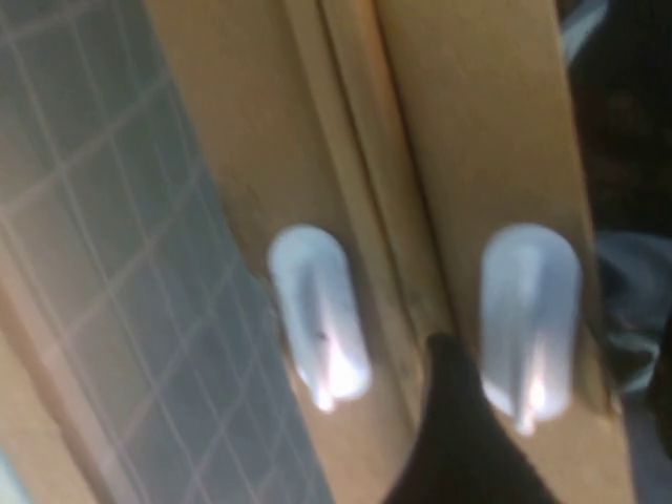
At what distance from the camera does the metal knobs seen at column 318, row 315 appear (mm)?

About 121 millimeters.

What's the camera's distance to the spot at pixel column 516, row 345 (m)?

Looks like 0.108 meters.

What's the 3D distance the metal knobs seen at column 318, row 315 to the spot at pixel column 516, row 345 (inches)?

Somewhere around 1.4 inches.

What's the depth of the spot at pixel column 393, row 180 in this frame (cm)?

Approximately 10.6 centimeters.

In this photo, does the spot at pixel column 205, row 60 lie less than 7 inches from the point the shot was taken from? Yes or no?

Yes

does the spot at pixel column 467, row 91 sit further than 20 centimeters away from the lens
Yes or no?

No

